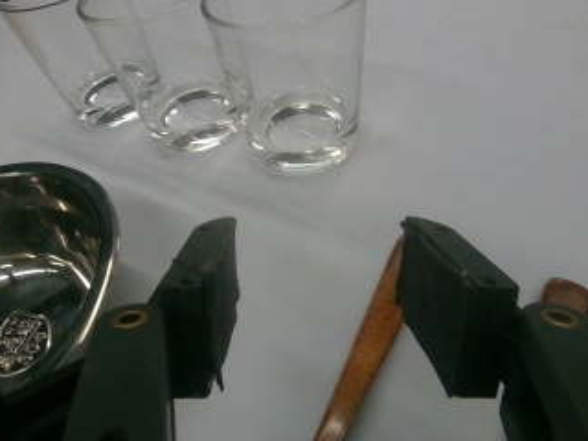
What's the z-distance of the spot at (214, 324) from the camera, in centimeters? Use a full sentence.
The spot at (214, 324) is at a depth of 7.5 cm.
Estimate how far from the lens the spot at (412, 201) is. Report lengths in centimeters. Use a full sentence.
Looking through the camera, the spot at (412, 201) is about 19.8 cm away.
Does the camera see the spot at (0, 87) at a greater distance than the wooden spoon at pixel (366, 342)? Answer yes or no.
Yes.
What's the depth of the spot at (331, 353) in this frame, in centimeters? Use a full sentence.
The spot at (331, 353) appears at a camera distance of 15.5 cm.
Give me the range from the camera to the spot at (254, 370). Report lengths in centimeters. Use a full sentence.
Along the camera's viewing axis, the spot at (254, 370) is 15.5 cm out.
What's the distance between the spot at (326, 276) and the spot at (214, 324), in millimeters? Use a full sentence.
The spot at (326, 276) and the spot at (214, 324) are 106 mm apart.
